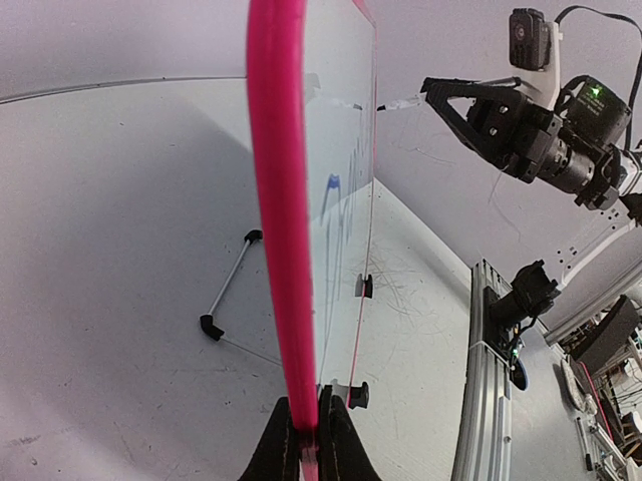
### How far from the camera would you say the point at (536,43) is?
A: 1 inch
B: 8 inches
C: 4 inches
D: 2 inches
B

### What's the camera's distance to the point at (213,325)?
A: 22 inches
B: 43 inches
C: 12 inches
C

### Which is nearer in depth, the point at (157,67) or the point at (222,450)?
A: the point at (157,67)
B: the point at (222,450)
B

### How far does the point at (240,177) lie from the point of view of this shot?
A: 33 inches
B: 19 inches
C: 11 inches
B

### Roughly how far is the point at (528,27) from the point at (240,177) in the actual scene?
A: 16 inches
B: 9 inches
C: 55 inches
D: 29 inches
A

